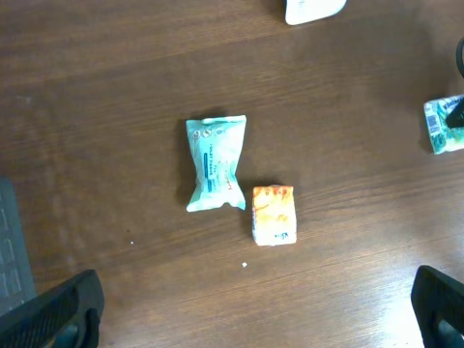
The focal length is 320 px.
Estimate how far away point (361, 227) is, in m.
0.437
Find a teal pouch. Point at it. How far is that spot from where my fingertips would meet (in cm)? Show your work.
Where the fingertips would meet: pixel (257, 285), depth ~ 9.5 cm
Teal pouch: pixel (215, 134), depth ~ 39.4 cm
Ahead = object depth - fingertip depth = 39.4 - 9.5 = 29.9 cm
Right of the fingertips ~ -5.6 cm
Down from the fingertips ~ -8.3 cm
Straight-line distance = sqrt(ahead**2 + right**2 + down**2) = sqrt(29.9**2 + (-5.6)**2 + (-8.3)**2) = 31.5 cm
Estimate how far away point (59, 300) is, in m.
0.076
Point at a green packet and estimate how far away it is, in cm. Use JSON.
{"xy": [450, 139], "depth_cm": 43.4}
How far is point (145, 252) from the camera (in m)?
0.416
